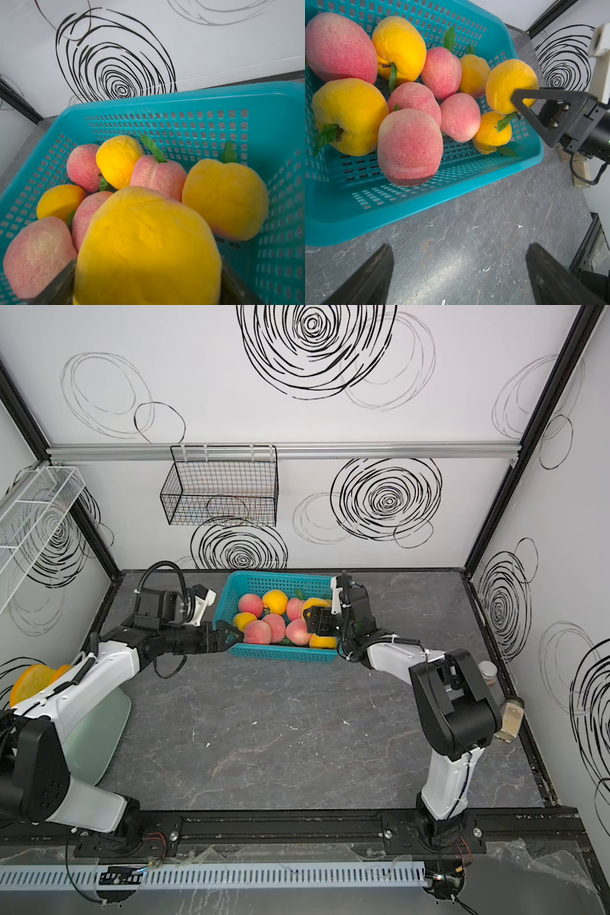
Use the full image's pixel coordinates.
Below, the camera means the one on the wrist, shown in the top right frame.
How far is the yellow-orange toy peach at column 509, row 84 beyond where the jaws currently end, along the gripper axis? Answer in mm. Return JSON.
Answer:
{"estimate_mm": 188}
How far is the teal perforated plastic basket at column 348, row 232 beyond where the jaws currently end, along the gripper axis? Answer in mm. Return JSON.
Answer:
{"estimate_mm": 22}
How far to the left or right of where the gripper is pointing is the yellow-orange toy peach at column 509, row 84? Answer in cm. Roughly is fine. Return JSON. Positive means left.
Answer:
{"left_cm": -7}
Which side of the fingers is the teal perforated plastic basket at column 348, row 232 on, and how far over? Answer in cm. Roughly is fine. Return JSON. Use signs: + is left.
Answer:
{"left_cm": 8}
